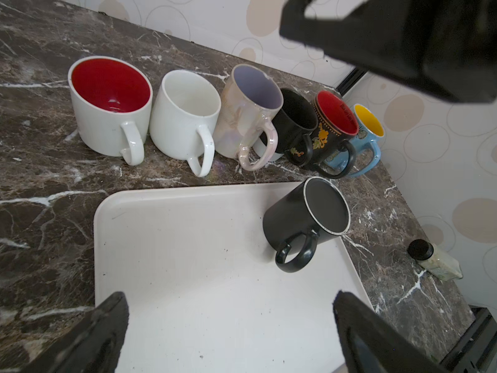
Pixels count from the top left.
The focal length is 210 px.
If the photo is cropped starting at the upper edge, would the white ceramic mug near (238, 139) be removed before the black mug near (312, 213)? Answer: yes
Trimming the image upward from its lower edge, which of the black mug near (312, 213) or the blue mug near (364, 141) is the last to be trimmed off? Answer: the blue mug
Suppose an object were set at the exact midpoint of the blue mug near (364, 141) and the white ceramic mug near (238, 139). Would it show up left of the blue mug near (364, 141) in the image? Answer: yes
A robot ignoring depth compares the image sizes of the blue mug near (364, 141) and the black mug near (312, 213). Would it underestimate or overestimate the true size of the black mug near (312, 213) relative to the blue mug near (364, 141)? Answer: overestimate
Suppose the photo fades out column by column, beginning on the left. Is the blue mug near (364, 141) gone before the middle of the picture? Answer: no
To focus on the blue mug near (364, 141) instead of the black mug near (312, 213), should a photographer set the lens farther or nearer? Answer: farther
